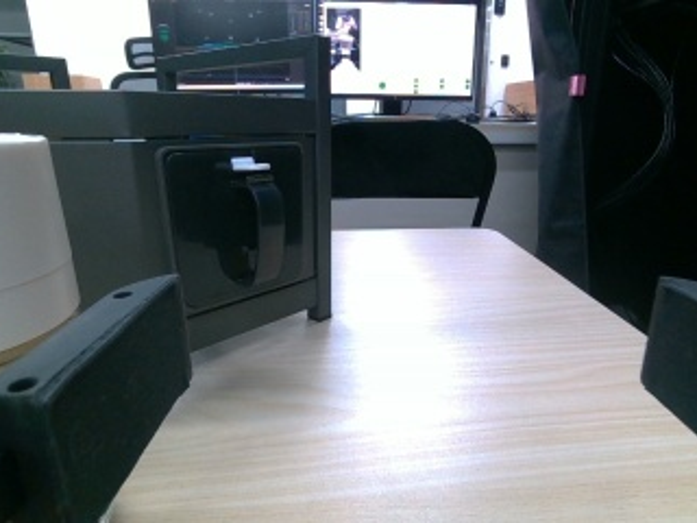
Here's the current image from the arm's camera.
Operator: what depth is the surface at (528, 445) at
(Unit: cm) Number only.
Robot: 15.6
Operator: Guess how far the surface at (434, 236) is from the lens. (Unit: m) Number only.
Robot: 0.441
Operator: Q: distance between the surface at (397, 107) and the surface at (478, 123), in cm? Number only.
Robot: 36.8
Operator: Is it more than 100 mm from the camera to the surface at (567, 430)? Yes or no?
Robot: yes
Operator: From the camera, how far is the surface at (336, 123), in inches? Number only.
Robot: 37.0
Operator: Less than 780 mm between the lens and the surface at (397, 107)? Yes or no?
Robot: no
